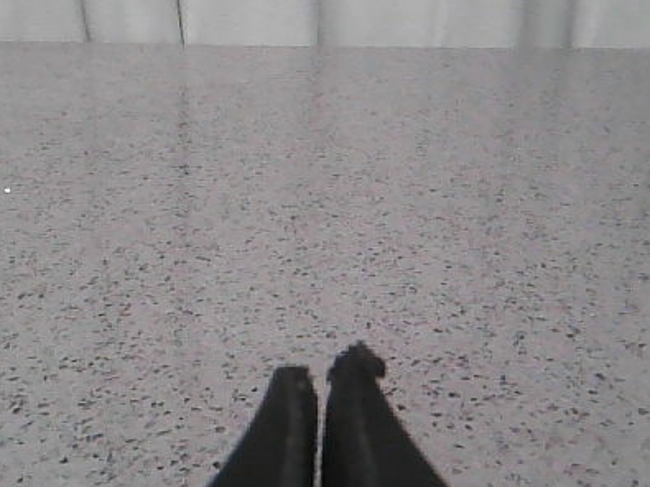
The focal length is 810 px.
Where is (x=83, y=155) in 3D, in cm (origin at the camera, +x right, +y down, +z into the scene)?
(-12.7, -4.6, 42.6)

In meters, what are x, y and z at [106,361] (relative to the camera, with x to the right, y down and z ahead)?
(-0.072, 0.038, 0.270)

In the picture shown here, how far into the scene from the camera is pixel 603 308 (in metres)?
0.302

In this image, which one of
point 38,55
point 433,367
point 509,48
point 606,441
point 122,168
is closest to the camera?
point 606,441

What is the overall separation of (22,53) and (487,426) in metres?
0.485

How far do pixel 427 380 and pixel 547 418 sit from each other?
3.8 cm

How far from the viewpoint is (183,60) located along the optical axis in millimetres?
587

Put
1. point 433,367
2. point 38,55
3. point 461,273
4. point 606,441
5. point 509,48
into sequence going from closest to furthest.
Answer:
point 606,441 < point 433,367 < point 461,273 < point 38,55 < point 509,48

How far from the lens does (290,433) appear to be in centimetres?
9.3

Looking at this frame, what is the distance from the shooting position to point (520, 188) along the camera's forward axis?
39.8cm

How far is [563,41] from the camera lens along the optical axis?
2.106 ft

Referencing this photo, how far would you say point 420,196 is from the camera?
1.268 feet

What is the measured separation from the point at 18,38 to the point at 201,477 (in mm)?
495

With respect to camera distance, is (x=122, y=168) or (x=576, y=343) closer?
(x=576, y=343)

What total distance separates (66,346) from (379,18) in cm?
44.0

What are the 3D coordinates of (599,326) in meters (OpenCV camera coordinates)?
(0.098, 0.029, 0.292)

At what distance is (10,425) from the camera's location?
24.3cm

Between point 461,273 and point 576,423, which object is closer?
point 576,423

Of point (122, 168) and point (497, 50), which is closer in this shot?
point (122, 168)

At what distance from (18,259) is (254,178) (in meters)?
0.121

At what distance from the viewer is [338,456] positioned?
0.314 ft

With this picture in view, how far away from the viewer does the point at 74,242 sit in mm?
343

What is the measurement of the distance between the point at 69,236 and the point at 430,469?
28.7 centimetres
